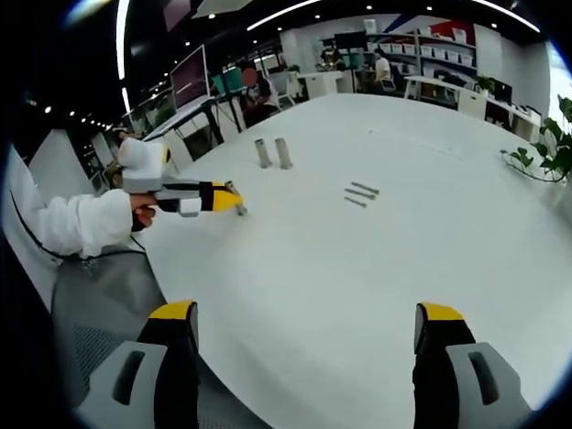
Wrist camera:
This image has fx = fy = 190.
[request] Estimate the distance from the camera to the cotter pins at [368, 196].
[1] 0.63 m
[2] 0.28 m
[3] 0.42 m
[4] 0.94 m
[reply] 2
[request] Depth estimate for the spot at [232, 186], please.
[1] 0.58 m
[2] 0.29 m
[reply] 2
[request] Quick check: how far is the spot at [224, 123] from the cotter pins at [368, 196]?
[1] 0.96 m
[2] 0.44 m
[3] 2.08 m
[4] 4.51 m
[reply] 3
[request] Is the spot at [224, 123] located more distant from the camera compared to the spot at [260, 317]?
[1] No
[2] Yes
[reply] 2
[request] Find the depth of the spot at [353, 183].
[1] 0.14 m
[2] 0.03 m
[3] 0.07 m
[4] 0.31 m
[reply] 4
